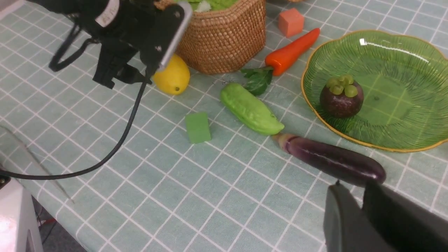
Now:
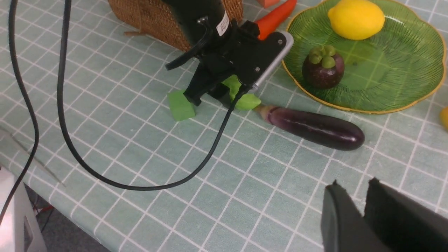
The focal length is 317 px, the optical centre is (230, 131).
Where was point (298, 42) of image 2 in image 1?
[319, 72]
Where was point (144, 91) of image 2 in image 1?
[161, 111]
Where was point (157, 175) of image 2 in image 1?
[168, 198]
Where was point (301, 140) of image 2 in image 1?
[319, 173]
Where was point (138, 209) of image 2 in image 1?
[145, 233]
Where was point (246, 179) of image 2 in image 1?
[260, 209]
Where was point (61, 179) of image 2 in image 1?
[70, 195]
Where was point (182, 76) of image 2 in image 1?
[201, 100]
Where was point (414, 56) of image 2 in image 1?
[438, 95]
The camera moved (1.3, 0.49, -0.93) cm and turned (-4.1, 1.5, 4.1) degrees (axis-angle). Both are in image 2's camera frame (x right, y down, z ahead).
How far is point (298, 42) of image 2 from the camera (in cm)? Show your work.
Same point in image 1: (319, 72)
Lens distortion: small
Without the rotation = (319, 72) rotated by (4.1, -1.5, -4.1) degrees = (306, 43)
Disparity in x = 306 - 298 = 8 px, too small to triangulate
Estimated depth ≈ 55.9 cm
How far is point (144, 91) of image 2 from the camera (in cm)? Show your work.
Same point in image 1: (161, 111)
Lens distortion: small
Without the rotation = (161, 111) rotated by (4.1, -1.5, -4.1) degrees = (150, 93)
Disparity in x = 150 - 144 = 6 px, too small to triangulate
Estimated depth ≈ 56.0 cm
